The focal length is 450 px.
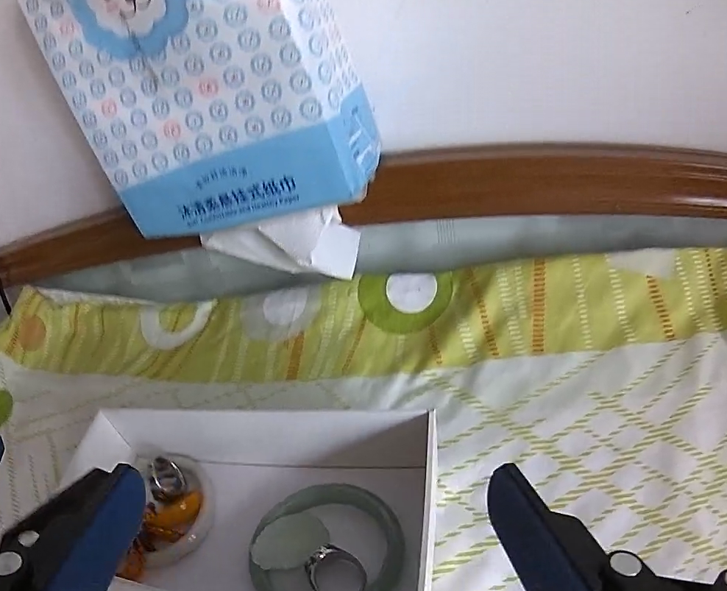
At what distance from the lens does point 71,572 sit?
5.6 cm

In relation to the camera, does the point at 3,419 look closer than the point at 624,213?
No

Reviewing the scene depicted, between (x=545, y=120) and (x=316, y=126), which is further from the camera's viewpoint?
(x=545, y=120)

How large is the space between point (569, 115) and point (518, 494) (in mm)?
257

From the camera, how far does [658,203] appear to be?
0.243 metres

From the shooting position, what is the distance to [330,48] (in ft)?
0.722

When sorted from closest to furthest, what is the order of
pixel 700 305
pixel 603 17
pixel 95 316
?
1. pixel 603 17
2. pixel 700 305
3. pixel 95 316

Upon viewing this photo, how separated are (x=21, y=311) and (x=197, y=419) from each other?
28.0cm

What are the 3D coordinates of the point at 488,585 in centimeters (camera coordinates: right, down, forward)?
(5.6, 11.8, 15.6)

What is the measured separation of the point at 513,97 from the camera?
0.261 m

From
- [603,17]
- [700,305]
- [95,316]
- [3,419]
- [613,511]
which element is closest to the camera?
[613,511]

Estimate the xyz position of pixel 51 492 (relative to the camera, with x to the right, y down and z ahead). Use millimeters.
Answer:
(-205, 126, 226)

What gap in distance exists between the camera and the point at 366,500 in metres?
0.192

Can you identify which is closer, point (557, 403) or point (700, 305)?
point (557, 403)

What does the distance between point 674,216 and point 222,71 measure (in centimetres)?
28.3

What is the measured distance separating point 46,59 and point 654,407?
39.6cm

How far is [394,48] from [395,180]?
3.41 inches

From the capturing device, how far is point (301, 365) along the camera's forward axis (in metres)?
0.290

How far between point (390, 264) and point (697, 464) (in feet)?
0.790

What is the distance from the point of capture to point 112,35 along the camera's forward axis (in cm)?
18.2

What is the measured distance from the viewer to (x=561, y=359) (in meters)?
0.251

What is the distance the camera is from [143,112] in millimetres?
214

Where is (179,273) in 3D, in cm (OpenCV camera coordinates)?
(-14.9, -2.0, 35.0)
